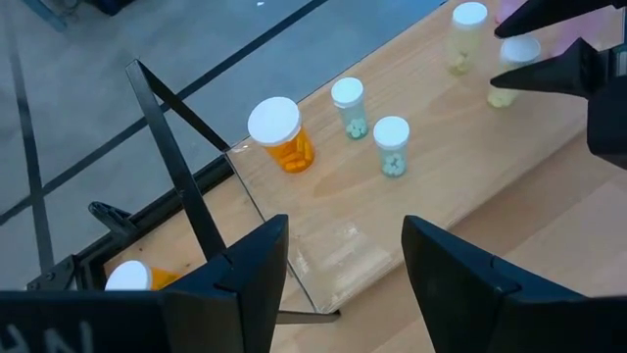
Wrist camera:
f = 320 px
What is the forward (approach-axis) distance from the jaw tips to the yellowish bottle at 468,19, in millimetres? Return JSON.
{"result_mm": 193}
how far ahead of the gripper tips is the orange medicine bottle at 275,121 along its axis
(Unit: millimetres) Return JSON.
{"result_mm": 166}
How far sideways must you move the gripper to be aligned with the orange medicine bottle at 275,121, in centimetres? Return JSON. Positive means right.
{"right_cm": -4.4}
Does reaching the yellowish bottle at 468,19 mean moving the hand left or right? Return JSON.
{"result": "right"}
